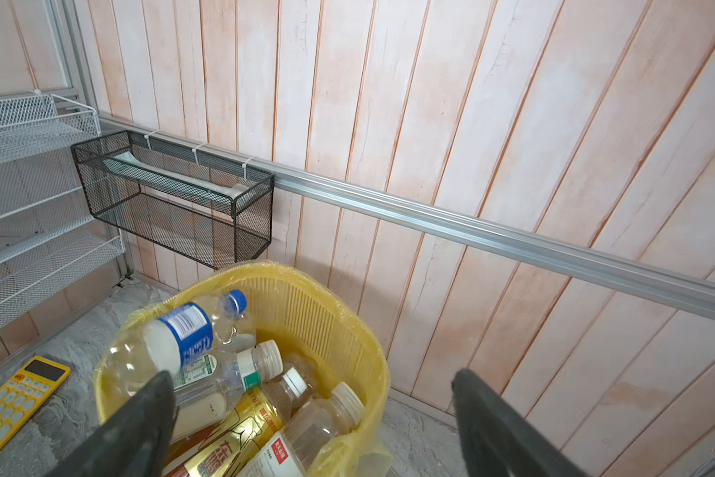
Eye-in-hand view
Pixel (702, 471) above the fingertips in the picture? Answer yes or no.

no

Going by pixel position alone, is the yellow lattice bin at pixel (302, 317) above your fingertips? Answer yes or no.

yes

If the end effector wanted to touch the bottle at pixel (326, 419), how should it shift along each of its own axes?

1.8 centimeters to the right / 24.9 centimeters down / 13.9 centimeters forward

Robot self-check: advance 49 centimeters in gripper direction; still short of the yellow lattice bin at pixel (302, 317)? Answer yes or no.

no

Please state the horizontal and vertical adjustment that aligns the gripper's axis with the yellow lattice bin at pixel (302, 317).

1.0 centimeters to the left / 22.8 centimeters down

